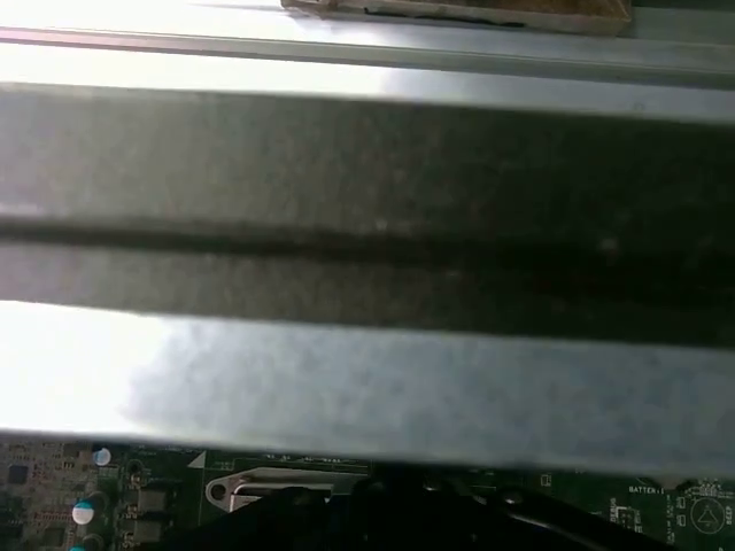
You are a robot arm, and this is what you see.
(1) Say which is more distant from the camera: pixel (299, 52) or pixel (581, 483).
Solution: pixel (299, 52)
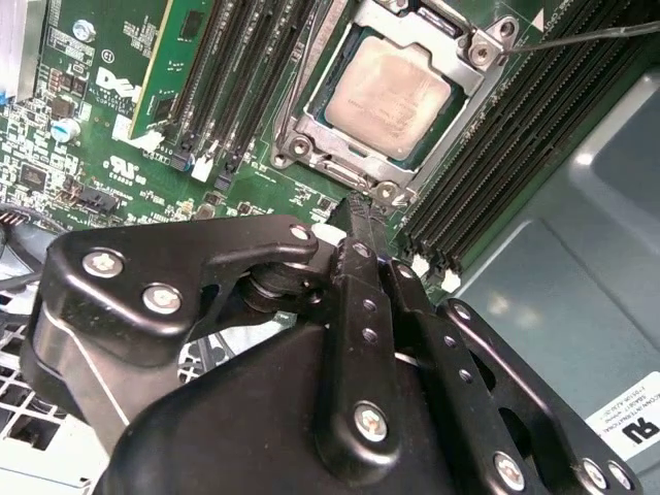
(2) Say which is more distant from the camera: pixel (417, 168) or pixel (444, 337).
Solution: pixel (417, 168)
